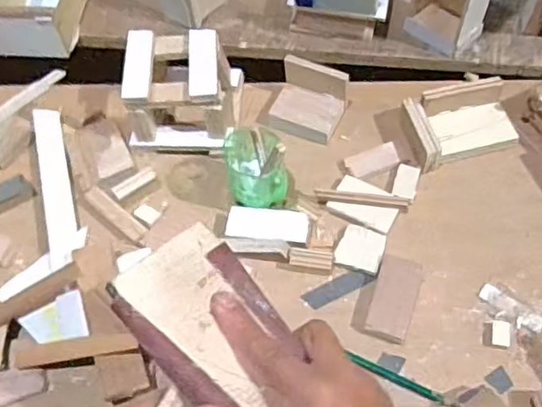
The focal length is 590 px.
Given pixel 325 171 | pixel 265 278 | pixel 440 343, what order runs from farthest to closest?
1. pixel 325 171
2. pixel 265 278
3. pixel 440 343

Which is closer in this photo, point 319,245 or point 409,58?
point 319,245

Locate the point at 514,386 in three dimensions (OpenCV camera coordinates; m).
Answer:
(0.207, 0.156, 0.480)

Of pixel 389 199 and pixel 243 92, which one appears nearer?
pixel 389 199

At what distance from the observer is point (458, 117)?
62.3 centimetres

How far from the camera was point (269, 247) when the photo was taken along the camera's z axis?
553mm

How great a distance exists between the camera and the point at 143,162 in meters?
0.633

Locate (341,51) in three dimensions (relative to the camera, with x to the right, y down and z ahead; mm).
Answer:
(84, -180, 695)

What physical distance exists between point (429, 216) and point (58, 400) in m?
0.377

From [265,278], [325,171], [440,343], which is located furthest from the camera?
[325,171]

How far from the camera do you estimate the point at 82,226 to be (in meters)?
0.596

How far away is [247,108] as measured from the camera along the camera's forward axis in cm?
67.3

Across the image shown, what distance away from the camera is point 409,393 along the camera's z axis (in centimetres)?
48.9

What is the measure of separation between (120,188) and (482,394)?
39.5cm

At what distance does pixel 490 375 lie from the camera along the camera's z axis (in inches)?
19.37

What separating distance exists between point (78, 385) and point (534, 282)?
42.1 cm

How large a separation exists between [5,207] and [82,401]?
0.722ft

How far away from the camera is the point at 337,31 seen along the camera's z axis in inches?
27.79

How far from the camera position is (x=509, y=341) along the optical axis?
0.503 m

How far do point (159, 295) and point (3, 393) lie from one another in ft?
0.849

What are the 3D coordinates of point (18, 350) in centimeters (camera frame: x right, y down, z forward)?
(-21.6, 12.6, 52.7)

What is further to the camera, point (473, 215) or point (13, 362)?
point (473, 215)

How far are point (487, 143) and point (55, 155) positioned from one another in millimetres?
456
